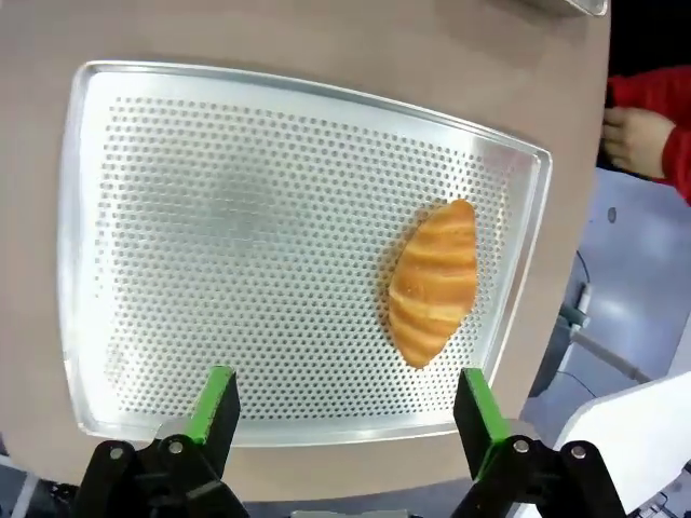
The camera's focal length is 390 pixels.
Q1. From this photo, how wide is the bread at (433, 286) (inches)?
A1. Somewhere near 2.7 in.

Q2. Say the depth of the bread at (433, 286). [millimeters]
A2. Approximately 290 mm.

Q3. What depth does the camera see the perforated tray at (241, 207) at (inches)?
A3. 10.9 in, roughly.

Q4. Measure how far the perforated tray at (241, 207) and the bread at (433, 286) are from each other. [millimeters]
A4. About 154 mm apart.

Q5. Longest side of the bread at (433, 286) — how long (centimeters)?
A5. About 12.0 cm, I think.

